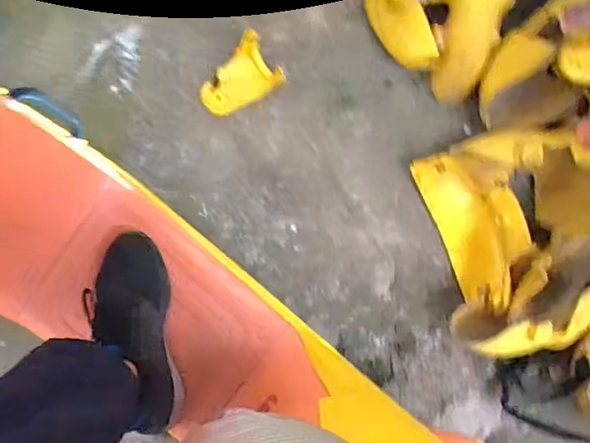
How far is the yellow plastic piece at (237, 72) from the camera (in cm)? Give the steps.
Opposite edges: (201, 102), (262, 55)
Real span ≈ 15.3 cm
Span in pixels = sqrt((262 - 201)^2 + (102 - 55)^2) = 77 px
Focal length ≈ 540 px
Distance from the camera = focal length * real span / span in pixels = 540 * 15.3 / 77 = 107.3 cm
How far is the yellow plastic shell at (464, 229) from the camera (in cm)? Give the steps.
Opposite edges: (442, 152), (507, 303)
Real span ≈ 31.5 cm
Span in pixels = sqrt((507 - 442)^2 + (303 - 152)^2) = 164 px
Distance from the camera = focal length * real span / span in pixels = 540 * 31.5 / 164 = 103.7 cm
